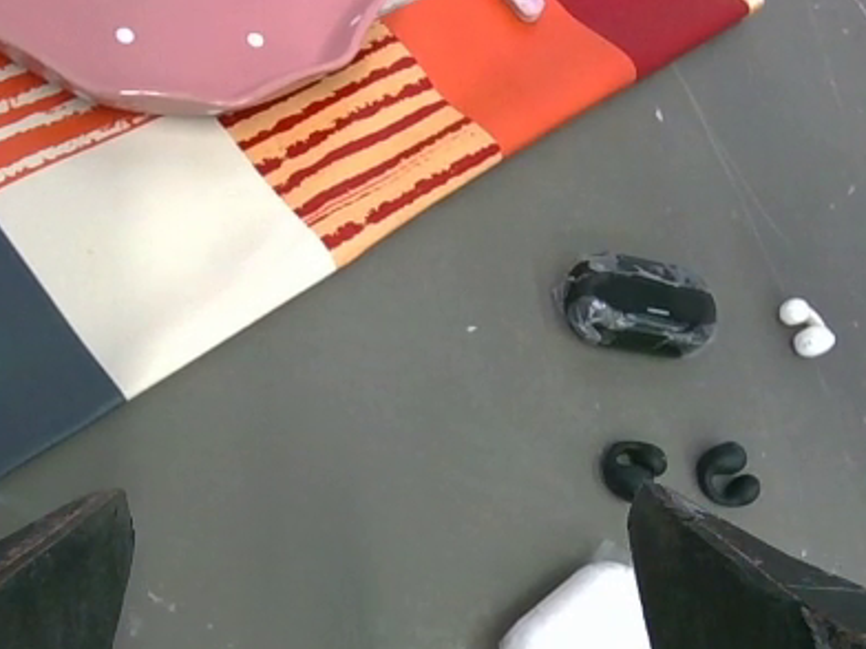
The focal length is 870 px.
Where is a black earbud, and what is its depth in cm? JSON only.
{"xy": [725, 486], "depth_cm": 35.3}
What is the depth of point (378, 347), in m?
0.328
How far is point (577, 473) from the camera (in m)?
0.338
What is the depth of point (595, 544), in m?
0.331
